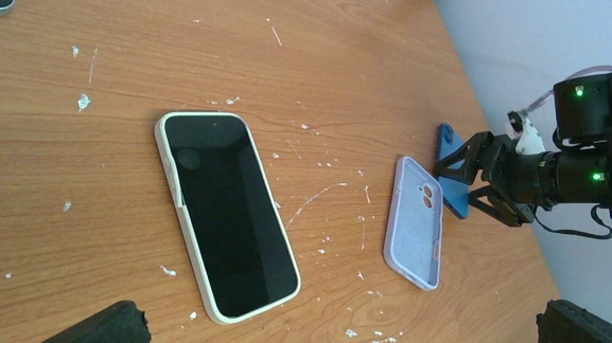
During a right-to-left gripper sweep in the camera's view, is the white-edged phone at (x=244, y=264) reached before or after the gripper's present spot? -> after
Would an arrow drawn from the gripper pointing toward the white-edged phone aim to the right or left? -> left
